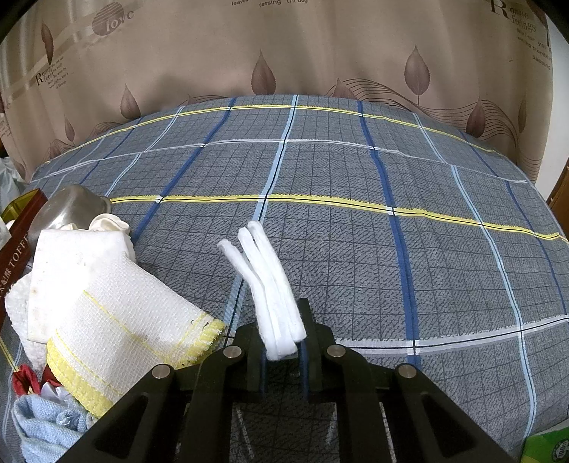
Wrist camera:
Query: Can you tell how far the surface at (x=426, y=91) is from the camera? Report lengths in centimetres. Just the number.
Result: 30.4
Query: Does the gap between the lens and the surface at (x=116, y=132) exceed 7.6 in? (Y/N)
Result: Y
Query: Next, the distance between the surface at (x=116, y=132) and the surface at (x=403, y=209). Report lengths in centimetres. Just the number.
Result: 53.4
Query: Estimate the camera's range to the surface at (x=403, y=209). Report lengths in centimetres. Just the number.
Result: 17.6
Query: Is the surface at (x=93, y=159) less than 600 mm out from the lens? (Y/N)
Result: Y
